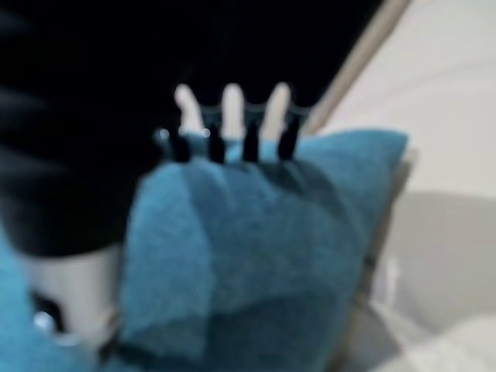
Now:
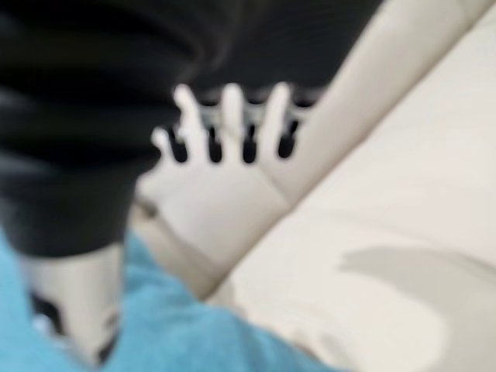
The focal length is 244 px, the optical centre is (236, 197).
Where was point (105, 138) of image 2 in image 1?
on the gripper
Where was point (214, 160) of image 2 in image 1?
on the gripper
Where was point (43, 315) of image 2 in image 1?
on the gripper
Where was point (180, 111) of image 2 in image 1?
on the gripper
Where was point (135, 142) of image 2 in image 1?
on the gripper
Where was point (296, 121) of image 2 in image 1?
on the gripper
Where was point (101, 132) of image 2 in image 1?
on the gripper
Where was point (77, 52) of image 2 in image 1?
on the gripper
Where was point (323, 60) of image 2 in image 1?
on the gripper
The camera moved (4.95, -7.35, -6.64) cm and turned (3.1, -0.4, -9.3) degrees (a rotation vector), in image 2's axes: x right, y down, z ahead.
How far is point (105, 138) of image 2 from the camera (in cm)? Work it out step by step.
In image 1: it moves with the camera, so can't triangulate
Depth: about 4.8 cm
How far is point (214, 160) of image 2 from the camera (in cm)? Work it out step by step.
In image 1: it moves with the camera, so can't triangulate
Depth: about 16.5 cm
